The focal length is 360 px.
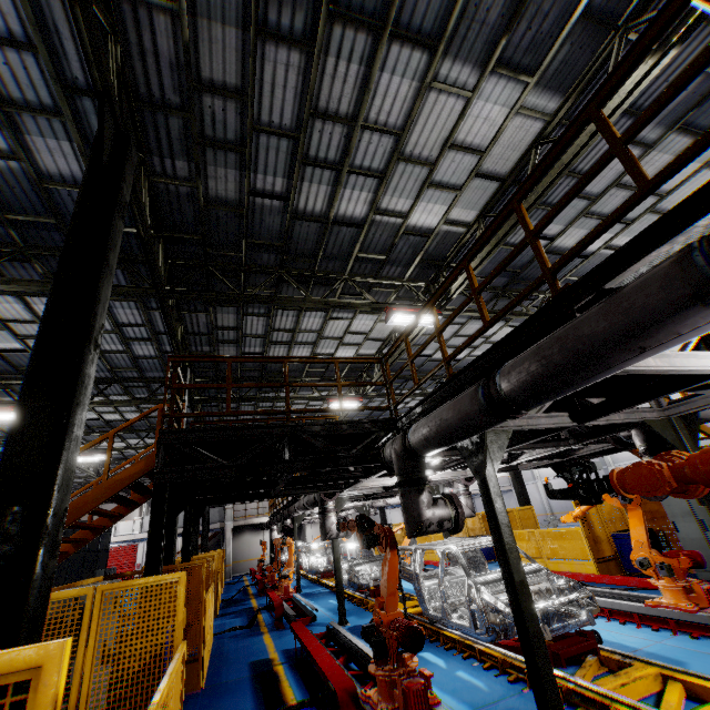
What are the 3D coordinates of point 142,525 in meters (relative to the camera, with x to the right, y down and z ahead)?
(-16.54, 13.26, 27.64)

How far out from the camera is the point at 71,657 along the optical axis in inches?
169

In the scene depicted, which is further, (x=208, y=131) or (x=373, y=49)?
(x=208, y=131)

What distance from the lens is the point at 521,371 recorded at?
10.1 ft

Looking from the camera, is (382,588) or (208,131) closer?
(382,588)

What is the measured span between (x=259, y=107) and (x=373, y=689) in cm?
911

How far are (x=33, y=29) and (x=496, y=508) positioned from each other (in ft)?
28.6

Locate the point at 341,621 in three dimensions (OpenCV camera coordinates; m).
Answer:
(-0.39, 7.53, 10.02)

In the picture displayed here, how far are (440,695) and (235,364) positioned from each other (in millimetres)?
12321

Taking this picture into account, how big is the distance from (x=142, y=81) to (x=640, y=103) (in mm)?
9130

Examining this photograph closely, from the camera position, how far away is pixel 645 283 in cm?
218

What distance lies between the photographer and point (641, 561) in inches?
269

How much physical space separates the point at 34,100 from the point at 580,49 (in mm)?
8982

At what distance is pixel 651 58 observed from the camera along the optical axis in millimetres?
5320

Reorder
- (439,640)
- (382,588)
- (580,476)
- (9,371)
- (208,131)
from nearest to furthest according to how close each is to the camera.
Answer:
(580,476) → (382,588) → (208,131) → (439,640) → (9,371)

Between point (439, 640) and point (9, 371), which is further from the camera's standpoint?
point (9, 371)

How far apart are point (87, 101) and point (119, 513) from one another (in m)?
7.78

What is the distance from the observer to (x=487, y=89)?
21.0 ft

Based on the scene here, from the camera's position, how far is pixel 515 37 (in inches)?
226

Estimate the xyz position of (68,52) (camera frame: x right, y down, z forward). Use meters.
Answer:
(-4.17, -4.40, 5.16)

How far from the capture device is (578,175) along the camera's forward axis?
8.31 m

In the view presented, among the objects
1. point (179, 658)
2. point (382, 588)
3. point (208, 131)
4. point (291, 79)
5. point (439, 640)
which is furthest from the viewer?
point (439, 640)

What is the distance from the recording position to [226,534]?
28.7 metres
